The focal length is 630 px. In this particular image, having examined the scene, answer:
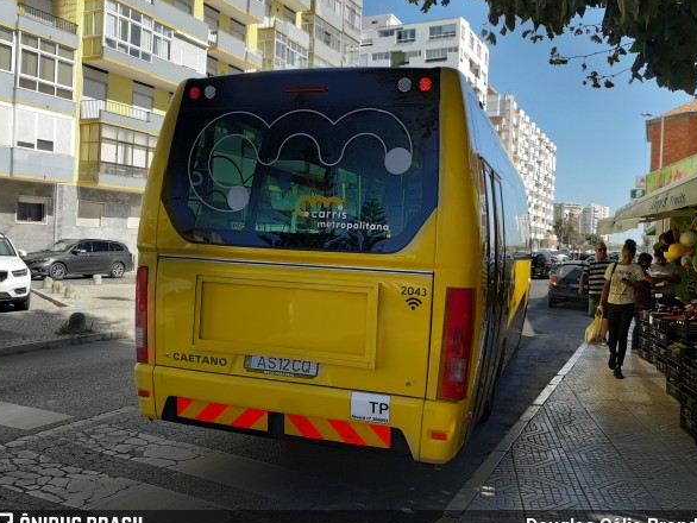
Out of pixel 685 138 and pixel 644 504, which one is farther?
pixel 685 138

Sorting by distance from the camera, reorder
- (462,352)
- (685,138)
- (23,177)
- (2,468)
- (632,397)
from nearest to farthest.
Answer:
(462,352) < (2,468) < (632,397) < (23,177) < (685,138)

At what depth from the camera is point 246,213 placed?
432 centimetres

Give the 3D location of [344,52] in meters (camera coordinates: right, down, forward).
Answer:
(-0.36, -18.30, 55.13)

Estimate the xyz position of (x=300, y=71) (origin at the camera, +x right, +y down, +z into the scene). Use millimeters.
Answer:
(-337, -1328, 4400)

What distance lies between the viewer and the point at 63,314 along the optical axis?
42.7 ft

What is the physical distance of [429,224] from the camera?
3880mm

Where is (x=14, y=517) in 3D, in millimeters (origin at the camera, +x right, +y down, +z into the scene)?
(-2042, 1569, 3839)

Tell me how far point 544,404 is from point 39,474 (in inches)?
203

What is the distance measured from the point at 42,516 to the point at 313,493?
1.75 m

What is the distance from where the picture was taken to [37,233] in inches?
1172

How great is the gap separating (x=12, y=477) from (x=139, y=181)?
31.1 metres

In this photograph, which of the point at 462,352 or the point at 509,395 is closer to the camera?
the point at 462,352

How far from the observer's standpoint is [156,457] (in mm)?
5037

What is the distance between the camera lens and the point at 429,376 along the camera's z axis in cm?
384

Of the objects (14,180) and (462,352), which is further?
(14,180)

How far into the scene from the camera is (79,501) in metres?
4.12

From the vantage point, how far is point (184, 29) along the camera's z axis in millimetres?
35789

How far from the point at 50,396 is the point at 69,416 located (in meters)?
0.91

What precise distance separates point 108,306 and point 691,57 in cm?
1354

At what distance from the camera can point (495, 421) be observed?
6769 millimetres

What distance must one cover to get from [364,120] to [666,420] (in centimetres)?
475

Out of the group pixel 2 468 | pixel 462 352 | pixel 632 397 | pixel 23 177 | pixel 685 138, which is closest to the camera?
pixel 462 352
